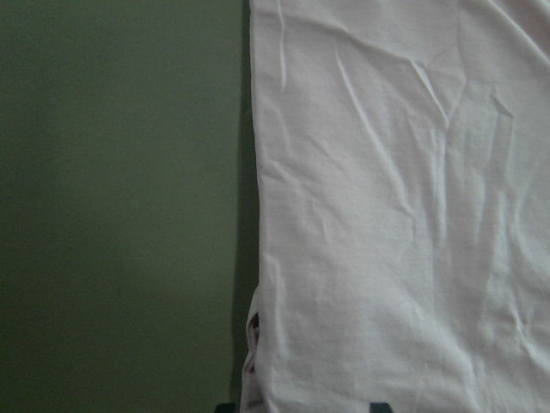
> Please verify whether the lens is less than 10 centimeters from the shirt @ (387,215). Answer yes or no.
No.
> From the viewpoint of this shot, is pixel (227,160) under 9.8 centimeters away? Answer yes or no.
No.
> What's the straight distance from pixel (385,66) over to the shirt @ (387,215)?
Approximately 7.5 centimeters.
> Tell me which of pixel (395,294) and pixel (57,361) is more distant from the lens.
Pixel (395,294).
